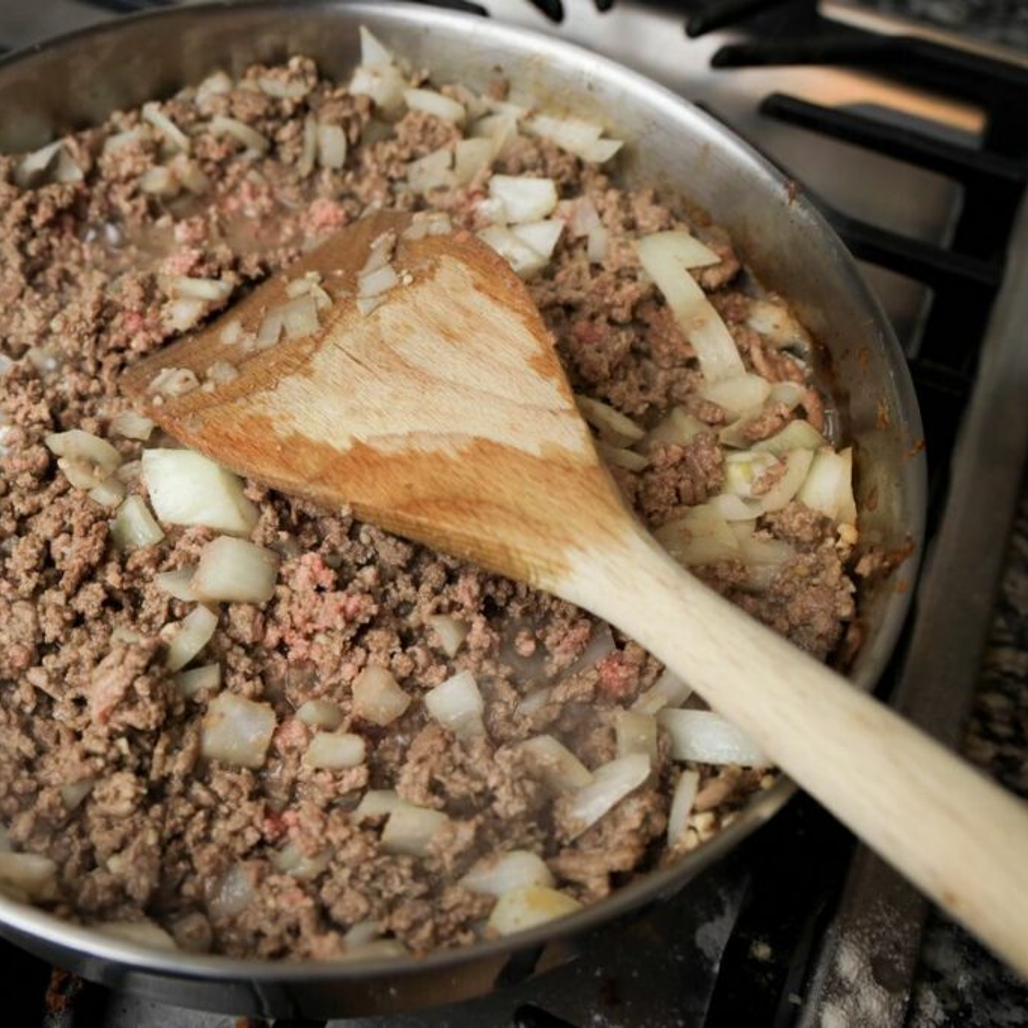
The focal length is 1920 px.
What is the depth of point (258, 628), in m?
0.423
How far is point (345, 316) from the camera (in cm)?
43.9
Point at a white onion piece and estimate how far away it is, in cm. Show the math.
Pixel: (690, 304)
Endpoints: (653, 235), (730, 377)
Apparent size = √((730 - 653)² + (377 - 235)²) = 162 px
Real size ≈ 3.9 cm
Distance = focal length × real size / apparent size = 1920 × 3.9 / 162 = 46.2 cm
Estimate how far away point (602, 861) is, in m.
0.386
